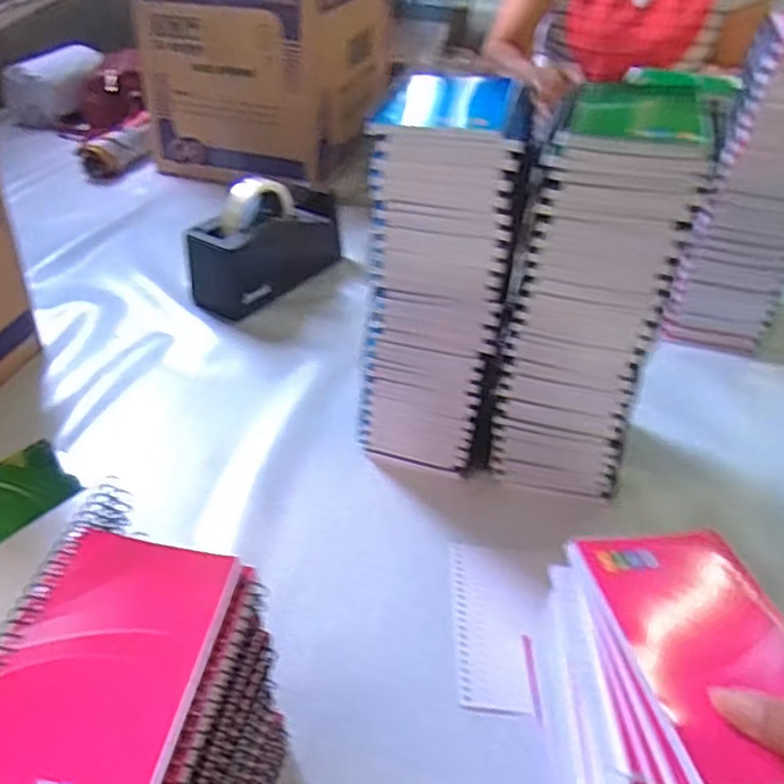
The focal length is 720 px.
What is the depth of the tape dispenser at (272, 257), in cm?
81.2
